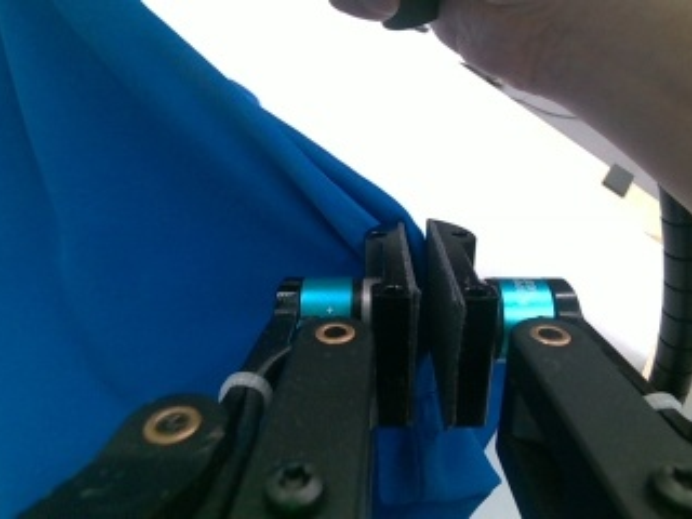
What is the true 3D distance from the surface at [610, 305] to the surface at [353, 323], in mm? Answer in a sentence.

Between the surface at [610, 305] and the surface at [353, 323], the distance is 226 mm.

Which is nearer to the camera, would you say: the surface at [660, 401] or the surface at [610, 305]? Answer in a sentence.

Depth-wise, of the surface at [660, 401] and the surface at [610, 305], the nearer is the surface at [660, 401].

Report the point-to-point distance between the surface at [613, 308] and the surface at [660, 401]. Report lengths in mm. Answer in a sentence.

In the real scene, the surface at [613, 308] and the surface at [660, 401] are separated by 213 mm, point to point.

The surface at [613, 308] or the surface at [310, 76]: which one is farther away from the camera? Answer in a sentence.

Out of the surface at [613, 308] and the surface at [310, 76], the one further from the camera is the surface at [310, 76].

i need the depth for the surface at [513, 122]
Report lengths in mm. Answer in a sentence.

Measured from the camera, the surface at [513, 122] is 362 mm away.

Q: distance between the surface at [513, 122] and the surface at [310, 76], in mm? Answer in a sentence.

The real-world distance between the surface at [513, 122] and the surface at [310, 76] is approximately 163 mm.

